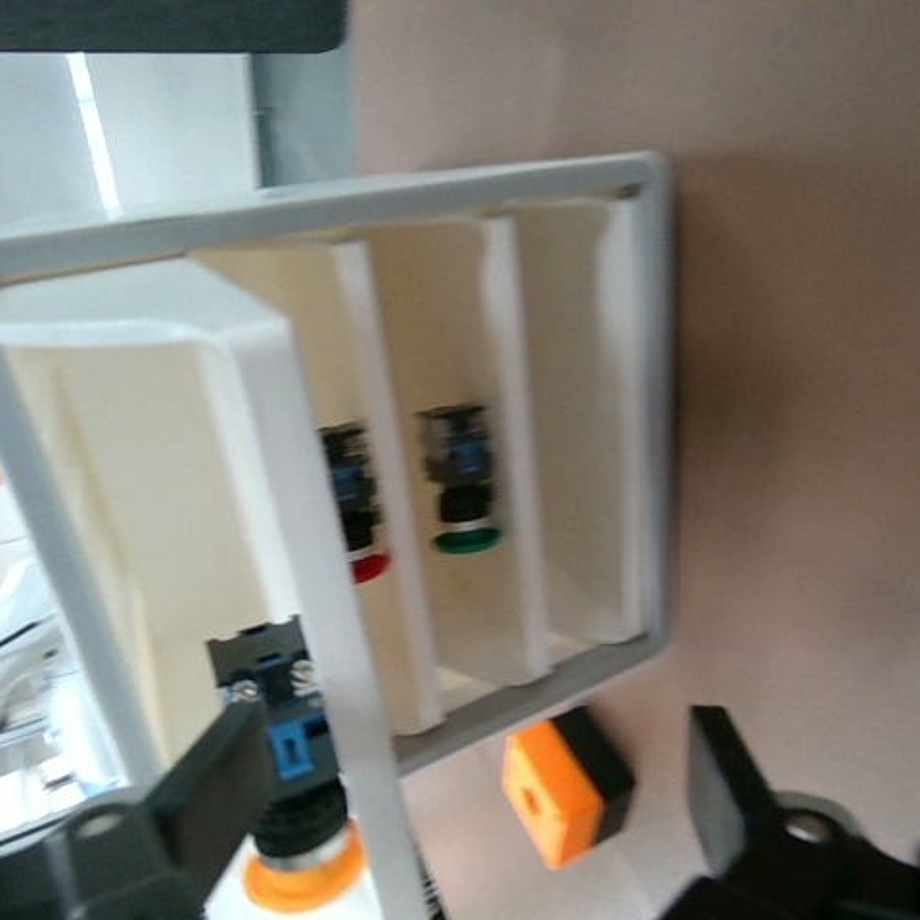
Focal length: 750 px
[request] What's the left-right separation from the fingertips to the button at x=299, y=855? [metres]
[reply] 0.054 metres to the left
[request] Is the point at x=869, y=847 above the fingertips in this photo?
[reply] no
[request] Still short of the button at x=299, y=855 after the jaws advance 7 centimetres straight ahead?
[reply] no
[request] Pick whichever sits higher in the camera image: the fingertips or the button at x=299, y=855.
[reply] the fingertips
